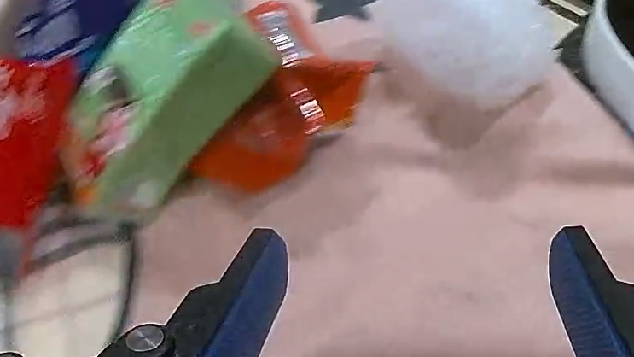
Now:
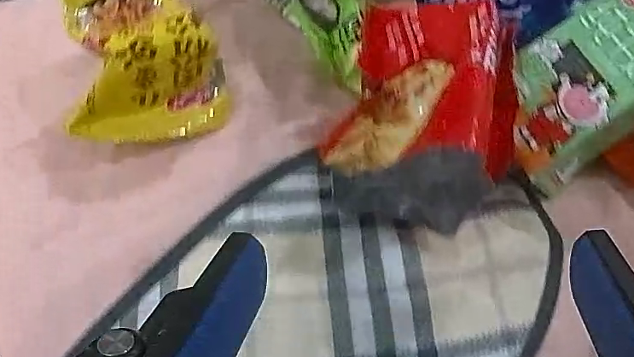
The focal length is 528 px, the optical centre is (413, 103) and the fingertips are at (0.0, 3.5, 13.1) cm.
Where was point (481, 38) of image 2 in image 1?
out of view
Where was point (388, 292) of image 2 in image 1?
out of view
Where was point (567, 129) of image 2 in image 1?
[106, 157]
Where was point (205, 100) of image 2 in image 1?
out of view
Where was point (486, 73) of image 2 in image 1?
out of view
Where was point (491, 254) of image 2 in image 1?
[65, 295]
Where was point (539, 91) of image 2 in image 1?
[94, 123]
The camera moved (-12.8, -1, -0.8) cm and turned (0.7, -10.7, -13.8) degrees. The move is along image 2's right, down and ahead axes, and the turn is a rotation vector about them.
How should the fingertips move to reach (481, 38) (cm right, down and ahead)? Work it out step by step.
Same point in image 1: out of view, so can't triangulate
Depth ≈ 15.6 cm
Right of the camera = (x − centre x) × depth / focal length = (481 − 413) × 15.6 / 528 = 2.0 cm
Down from the camera = (y − centre y) × depth / focal length = (38 − 103) × 15.6 / 528 = -1.9 cm
From the fingertips = (right, down, depth) − fingertips = (2.0, -1.9, 15.6) − (0.0, 3.5, 13.1) = (2.0, -5.4, 2.5) cm
Between the fingers? no
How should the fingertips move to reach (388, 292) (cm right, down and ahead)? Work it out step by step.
Same point in image 1: out of view, so can't triangulate
Depth ≈ 15.7 cm
Right of the camera ≈ -0.8 cm
Down from the camera ≈ 5.9 cm
From the fingertips = (right, down, depth) − fingertips = (-0.8, 5.9, 15.7) − (0.0, 3.5, 13.1) = (-0.8, 2.4, 2.6) cm
Between the fingers? no
